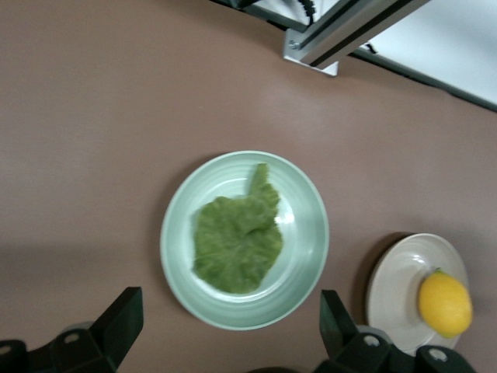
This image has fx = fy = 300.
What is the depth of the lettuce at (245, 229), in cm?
35.1
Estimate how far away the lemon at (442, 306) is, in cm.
44.1
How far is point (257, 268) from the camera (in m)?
0.35
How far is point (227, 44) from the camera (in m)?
0.36
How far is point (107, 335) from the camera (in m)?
0.12
